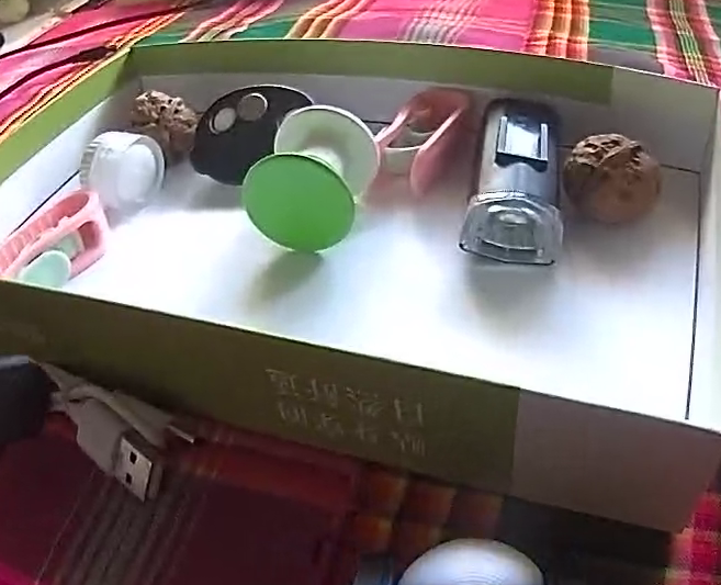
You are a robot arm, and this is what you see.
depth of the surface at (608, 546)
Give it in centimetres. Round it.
About 12 cm
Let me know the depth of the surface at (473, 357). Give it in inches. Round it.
About 7 in
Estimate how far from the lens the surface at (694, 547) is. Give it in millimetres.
About 120 mm
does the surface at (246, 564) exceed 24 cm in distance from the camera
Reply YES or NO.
NO
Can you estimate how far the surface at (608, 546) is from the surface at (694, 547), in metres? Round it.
About 0.02 m
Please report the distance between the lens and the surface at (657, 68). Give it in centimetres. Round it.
About 29 cm
